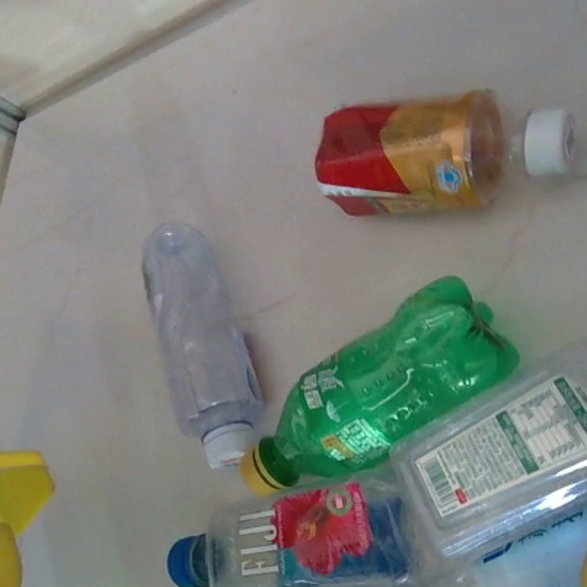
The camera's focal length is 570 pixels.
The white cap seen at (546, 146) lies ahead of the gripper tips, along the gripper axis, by 21.2 centimeters.
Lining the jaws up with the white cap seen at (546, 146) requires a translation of 11.5 centimeters to the right and 3.8 centimeters up.
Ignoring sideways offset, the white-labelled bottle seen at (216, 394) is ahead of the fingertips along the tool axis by 22.7 centimeters.
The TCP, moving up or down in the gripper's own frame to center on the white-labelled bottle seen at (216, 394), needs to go 10.7 centimeters down.
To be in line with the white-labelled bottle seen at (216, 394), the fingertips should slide 5.0 centimeters to the left.
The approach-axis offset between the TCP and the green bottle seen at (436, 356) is 16.1 centimeters.
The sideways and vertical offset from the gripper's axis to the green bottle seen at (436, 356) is 6.1 centimeters to the right and 4.6 centimeters down.
